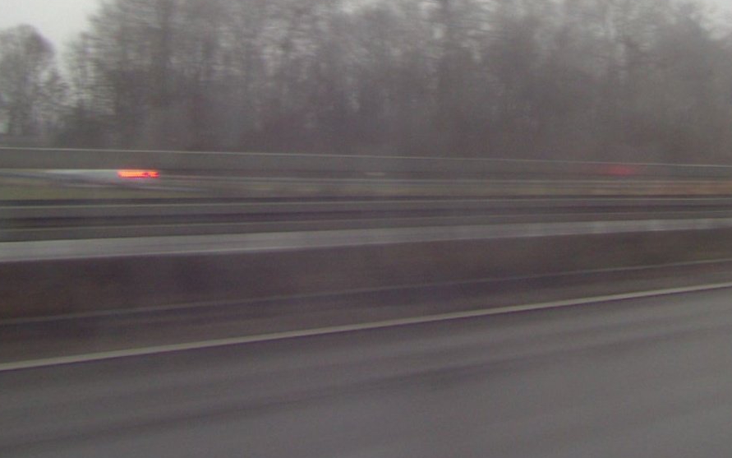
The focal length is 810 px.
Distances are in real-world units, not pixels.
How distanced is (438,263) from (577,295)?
1.66 meters

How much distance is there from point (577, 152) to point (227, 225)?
5599 millimetres

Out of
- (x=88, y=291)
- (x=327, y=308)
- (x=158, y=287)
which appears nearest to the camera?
(x=88, y=291)

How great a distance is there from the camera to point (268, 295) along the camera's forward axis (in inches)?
308

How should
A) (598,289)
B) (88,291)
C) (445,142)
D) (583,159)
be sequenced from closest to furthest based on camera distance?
(88,291) → (598,289) → (445,142) → (583,159)

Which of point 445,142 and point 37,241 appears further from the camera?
point 445,142

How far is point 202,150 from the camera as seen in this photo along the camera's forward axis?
27.8 feet

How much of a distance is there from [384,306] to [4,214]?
3.72 meters

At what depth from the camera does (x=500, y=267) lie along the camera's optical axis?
381 inches

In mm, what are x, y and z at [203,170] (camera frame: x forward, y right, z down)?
(8677, -1754, -608)

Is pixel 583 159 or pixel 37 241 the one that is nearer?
pixel 37 241

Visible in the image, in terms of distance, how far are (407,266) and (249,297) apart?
2118 mm

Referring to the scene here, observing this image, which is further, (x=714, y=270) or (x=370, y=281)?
(x=714, y=270)

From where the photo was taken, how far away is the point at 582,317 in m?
7.68

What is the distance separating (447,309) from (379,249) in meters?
2.17

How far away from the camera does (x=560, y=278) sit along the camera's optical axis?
9.98 m

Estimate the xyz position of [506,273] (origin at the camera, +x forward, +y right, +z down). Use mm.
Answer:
(9595, 1647, 494)

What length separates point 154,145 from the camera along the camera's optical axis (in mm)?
8195

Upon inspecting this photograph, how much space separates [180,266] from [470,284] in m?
3.23

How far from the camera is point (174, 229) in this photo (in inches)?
326

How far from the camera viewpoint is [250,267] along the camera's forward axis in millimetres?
8158

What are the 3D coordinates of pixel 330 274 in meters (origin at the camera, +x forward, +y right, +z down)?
(8.52, -0.37, 0.44)

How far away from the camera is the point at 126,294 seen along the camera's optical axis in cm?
738
